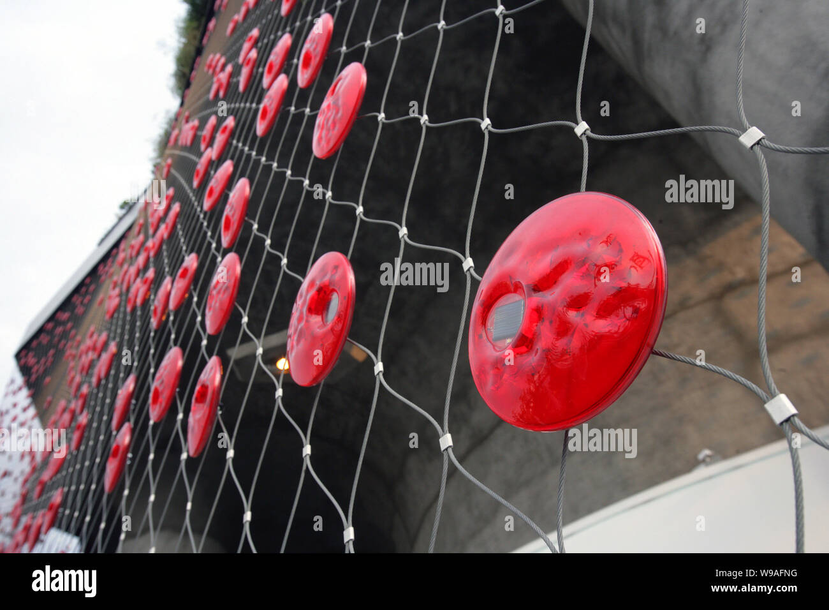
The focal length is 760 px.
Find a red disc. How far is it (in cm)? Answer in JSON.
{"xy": [566, 312], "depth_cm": 48.1}
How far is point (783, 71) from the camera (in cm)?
48.4
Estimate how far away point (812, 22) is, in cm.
47.6
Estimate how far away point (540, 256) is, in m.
0.496
